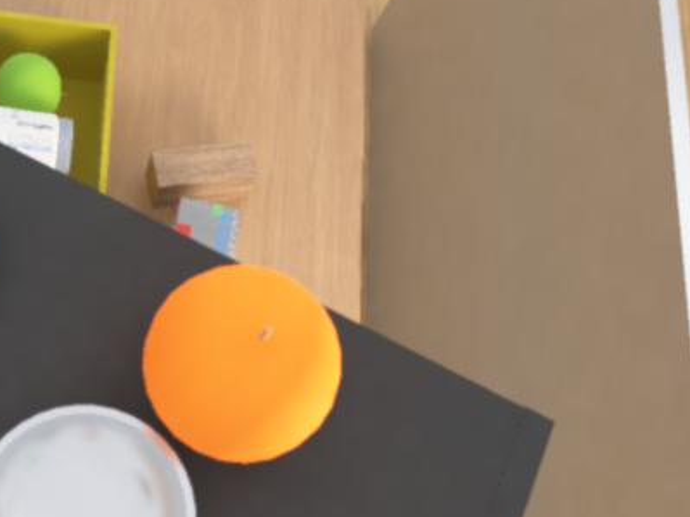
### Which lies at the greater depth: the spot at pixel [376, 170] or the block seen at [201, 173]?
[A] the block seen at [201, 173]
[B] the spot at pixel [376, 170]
B

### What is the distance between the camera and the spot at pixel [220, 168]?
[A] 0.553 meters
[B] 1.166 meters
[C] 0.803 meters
B

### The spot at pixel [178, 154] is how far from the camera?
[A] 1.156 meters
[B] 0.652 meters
A

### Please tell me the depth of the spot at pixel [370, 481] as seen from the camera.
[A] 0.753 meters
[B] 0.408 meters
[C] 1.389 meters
B

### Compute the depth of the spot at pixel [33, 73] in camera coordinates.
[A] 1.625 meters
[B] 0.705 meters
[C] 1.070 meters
C

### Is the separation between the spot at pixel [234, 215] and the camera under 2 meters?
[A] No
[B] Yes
B

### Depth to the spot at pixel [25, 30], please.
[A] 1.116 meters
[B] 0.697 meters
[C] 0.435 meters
A

